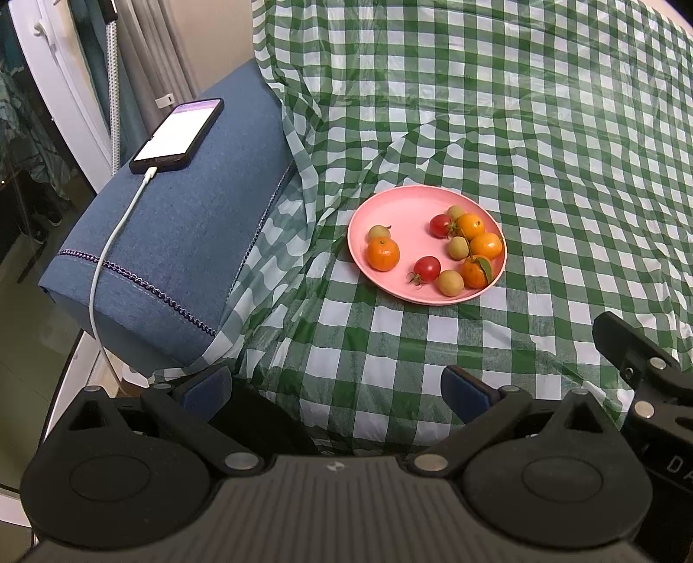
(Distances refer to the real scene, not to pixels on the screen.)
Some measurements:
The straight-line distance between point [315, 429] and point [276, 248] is 8.9 inches.
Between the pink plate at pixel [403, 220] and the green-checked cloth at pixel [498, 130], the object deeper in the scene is the green-checked cloth.
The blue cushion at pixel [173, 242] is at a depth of 10.4 inches.
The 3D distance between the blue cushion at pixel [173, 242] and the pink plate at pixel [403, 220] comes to 11.4 inches.
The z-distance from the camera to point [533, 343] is 12.0 inches.
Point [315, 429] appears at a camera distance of 11.7 inches.
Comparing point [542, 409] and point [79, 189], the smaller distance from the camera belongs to point [542, 409].
